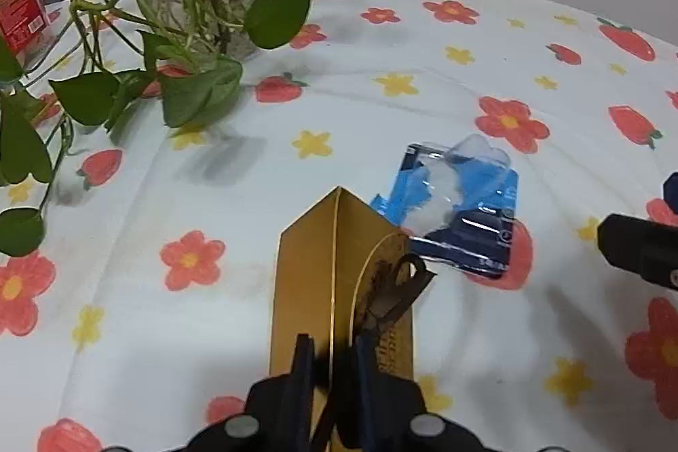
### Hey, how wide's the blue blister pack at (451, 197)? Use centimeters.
about 6.9 cm

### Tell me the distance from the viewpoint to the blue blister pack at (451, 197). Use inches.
about 8.6 in

